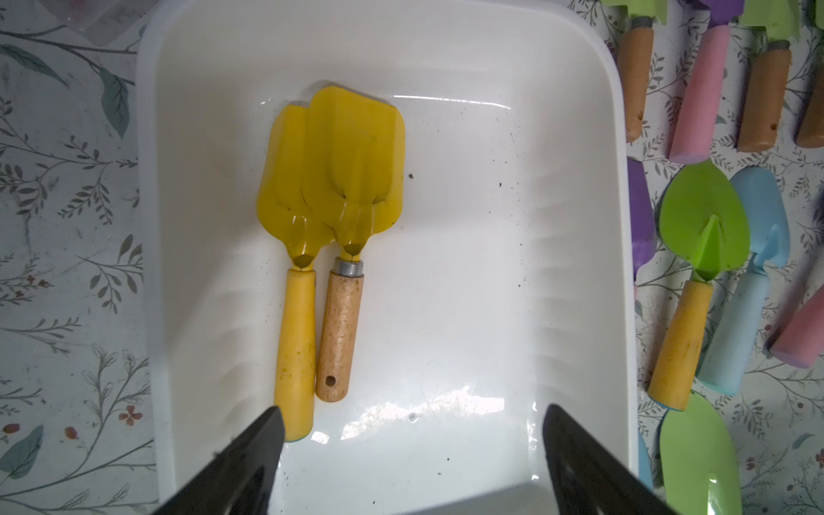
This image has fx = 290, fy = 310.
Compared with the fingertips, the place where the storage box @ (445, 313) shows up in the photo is higher.
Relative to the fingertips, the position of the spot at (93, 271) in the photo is higher.
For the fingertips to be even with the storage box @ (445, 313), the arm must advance 114 mm.
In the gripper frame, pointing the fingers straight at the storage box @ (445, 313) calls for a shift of 25 mm to the right and 45 mm down.
